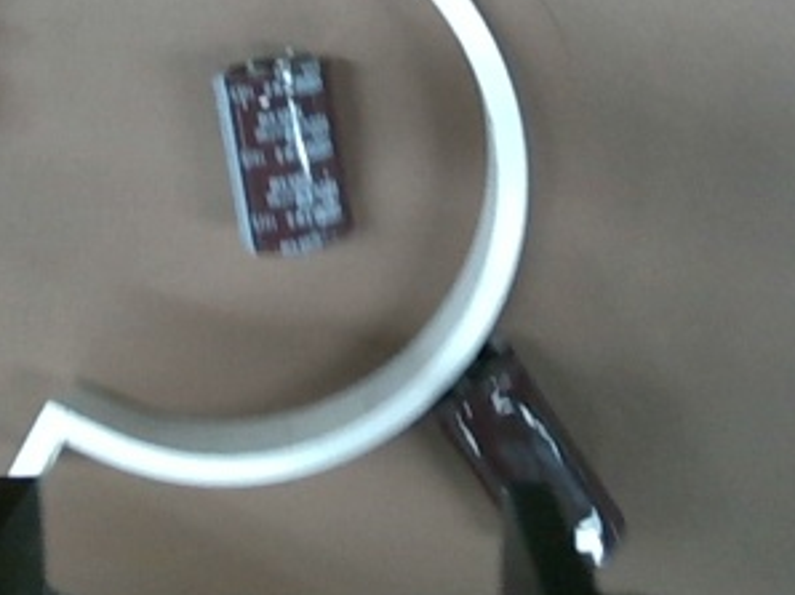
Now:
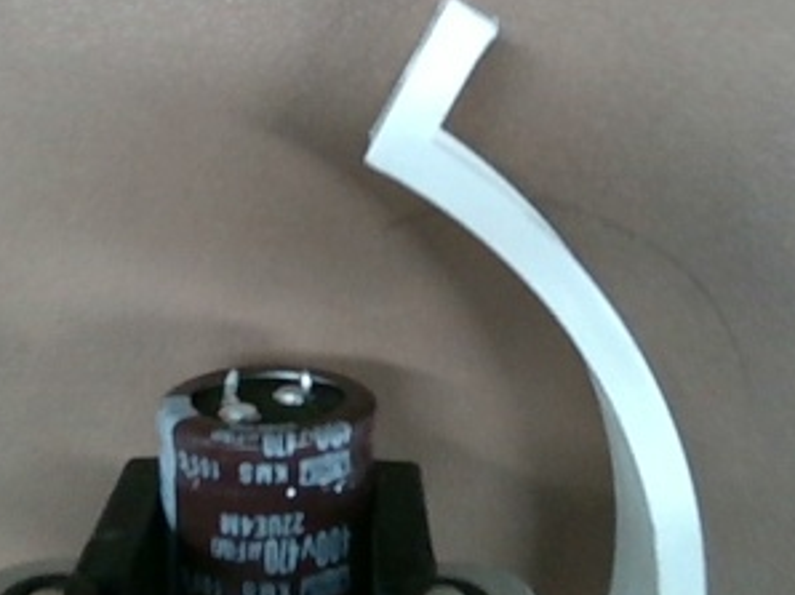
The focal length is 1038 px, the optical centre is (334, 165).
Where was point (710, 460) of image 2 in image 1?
[547, 106]
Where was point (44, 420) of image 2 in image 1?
[127, 94]
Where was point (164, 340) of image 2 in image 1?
[199, 40]
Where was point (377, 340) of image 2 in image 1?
[332, 34]
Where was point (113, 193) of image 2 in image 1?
out of view
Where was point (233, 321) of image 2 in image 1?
[242, 26]
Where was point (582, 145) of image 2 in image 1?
out of view
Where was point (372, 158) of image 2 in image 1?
out of view
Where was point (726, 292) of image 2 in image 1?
out of view
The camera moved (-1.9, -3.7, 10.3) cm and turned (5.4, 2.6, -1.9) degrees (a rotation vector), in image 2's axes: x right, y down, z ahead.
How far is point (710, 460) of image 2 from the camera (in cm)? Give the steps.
Match in image 1: (547, 106)
Lens distortion: small
Without the rotation = (547, 106) rotated by (-5.4, -2.6, 1.9) degrees = (498, 210)
Parallax in y = 210 − 460 = -250 px
Pixels from centre = 210 − 165 = 45 px
Depth = (focal length × move down − pixels from centre × move ahead) ÷ parallax = (1038 × (-3.7) − 45 × 10.3) ÷ (-250) = (-3840.6 − 463.5) ÷ (-250) = -4304.1 ÷ (-250) = 17.2 cm
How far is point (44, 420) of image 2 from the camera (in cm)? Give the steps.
Match in image 1: (127, 94)
Lens distortion: small
Without the rotation = (127, 94) rotated by (-5.4, -2.6, 1.9) degrees = (79, 184)
Parallax in y = 184 − 420 = -236 px
Pixels from centre = 184 − 165 = 19 px
Depth = (focal length × move down − pixels from centre × move ahead) ÷ parallax = (1038 × (-3.7) − 19 × 10.3) ÷ (-236) = (-3840.6 − 195.7) ÷ (-236) = -4036.3 ÷ (-236) = 17.1 cm
